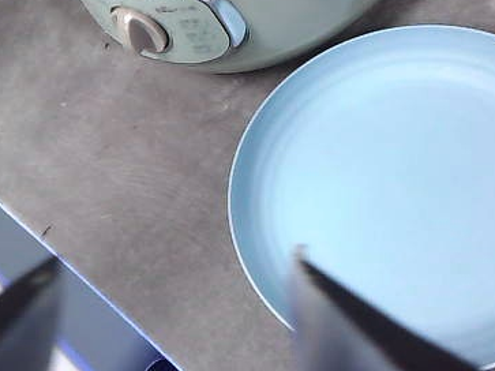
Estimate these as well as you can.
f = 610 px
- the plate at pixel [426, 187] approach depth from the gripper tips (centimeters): 20.0
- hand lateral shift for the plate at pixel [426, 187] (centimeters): right by 14.0
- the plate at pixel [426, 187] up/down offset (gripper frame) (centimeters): down by 7.1
